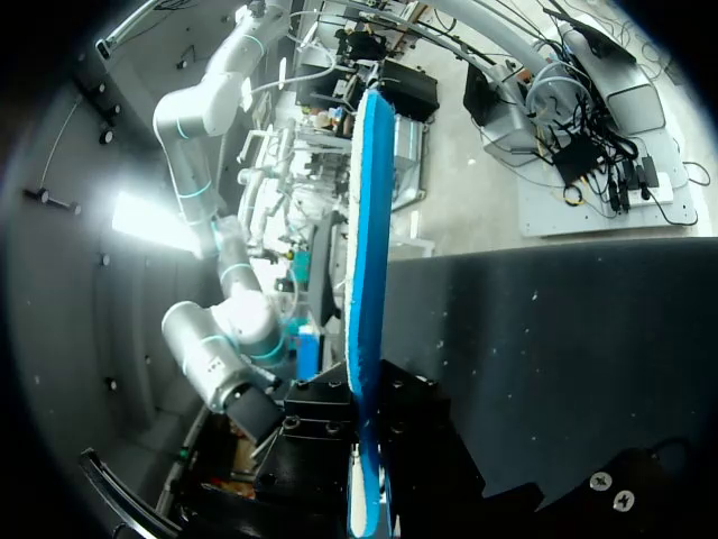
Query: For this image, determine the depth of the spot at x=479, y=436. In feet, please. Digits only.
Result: 0.6
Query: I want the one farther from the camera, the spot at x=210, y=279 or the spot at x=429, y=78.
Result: spot at x=210, y=279
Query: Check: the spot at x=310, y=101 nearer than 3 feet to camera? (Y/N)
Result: N
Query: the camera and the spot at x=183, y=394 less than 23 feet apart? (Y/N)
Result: Y
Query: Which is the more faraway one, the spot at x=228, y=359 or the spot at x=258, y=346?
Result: spot at x=258, y=346
